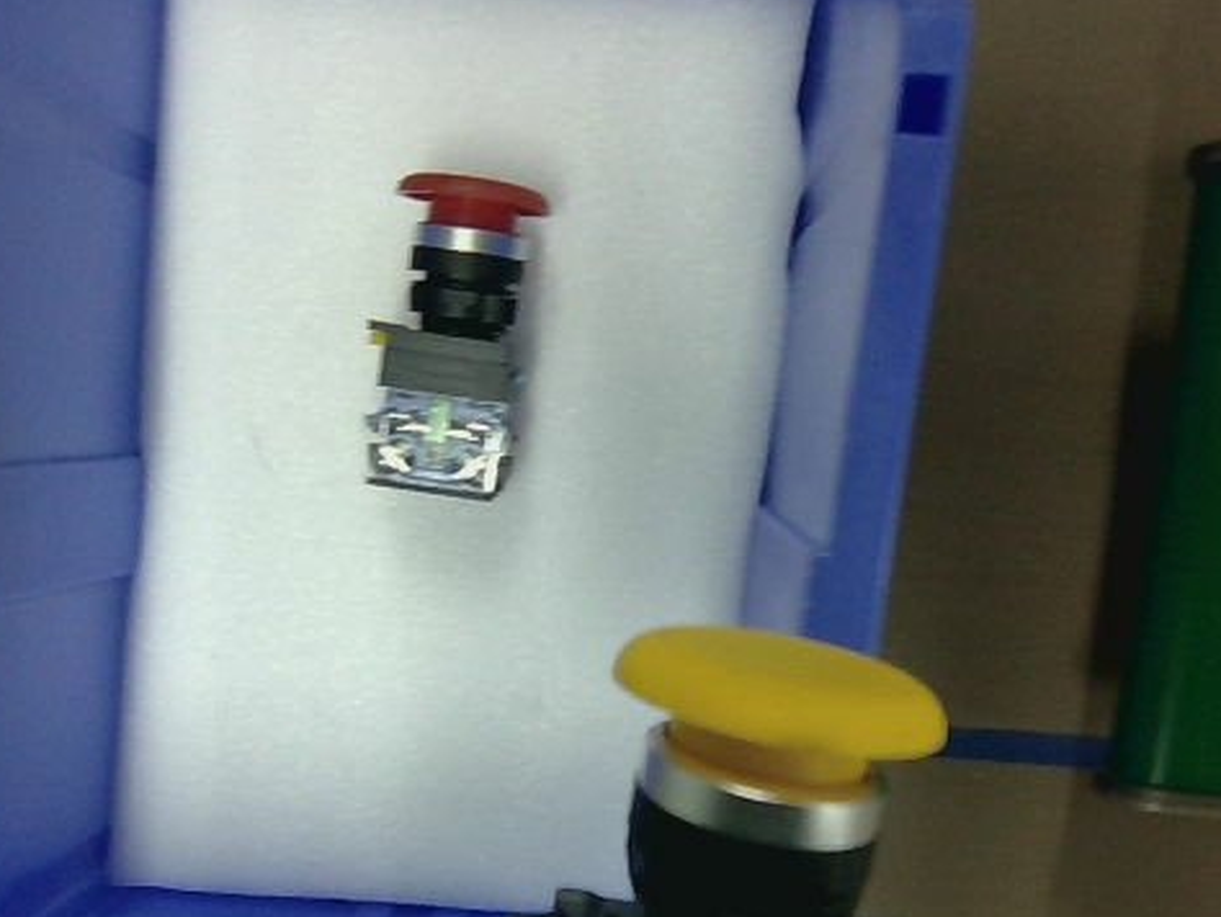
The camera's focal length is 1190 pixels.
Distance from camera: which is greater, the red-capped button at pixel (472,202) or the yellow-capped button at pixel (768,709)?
the red-capped button
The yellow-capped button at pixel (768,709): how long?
40 millimetres
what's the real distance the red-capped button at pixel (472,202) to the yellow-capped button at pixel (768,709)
192 millimetres
